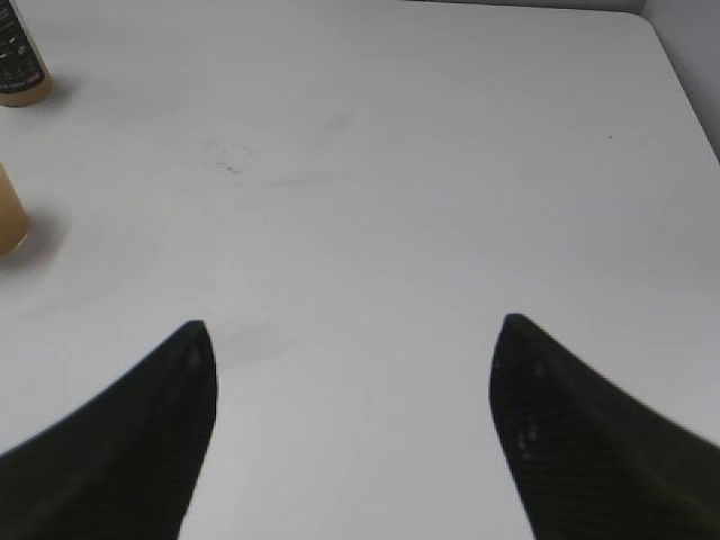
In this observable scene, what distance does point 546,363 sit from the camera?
9.7cm

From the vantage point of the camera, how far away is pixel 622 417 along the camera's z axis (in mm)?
81

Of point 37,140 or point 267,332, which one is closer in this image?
point 267,332

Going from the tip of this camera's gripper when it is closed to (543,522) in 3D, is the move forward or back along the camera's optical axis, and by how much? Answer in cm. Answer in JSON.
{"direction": "back", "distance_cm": 2.3}

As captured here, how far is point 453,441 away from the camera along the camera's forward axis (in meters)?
0.322

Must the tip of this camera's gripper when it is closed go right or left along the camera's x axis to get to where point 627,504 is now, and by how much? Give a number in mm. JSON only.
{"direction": "right", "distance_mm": 34}

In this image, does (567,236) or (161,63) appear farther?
(161,63)

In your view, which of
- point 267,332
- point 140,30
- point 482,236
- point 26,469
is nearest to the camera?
point 26,469

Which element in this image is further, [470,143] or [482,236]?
[470,143]

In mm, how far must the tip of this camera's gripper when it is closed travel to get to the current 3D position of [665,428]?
61

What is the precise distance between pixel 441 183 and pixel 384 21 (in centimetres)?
24.8

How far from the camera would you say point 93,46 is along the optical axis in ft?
1.849

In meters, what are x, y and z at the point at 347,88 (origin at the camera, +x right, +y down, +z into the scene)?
(-0.015, -0.154, 0.528)

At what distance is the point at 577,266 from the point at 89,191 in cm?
37.8

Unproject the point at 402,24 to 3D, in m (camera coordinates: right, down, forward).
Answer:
(0.043, -0.243, 0.599)

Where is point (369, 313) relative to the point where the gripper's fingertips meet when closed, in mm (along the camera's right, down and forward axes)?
(6, 18, 254)

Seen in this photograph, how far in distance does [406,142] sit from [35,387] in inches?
12.97

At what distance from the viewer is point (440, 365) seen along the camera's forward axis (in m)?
0.352

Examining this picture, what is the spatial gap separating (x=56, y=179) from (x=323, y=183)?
21.4cm

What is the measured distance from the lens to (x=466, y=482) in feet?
1.013

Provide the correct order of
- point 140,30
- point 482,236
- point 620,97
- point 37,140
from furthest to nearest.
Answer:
point 140,30 > point 620,97 > point 37,140 > point 482,236

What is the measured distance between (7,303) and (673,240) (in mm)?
477

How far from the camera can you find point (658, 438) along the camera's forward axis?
75 mm

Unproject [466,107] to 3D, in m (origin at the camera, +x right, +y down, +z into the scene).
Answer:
(0.096, -0.132, 0.513)

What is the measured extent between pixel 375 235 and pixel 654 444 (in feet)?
1.135

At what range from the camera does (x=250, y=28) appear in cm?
59.0

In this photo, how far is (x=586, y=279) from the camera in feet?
1.294
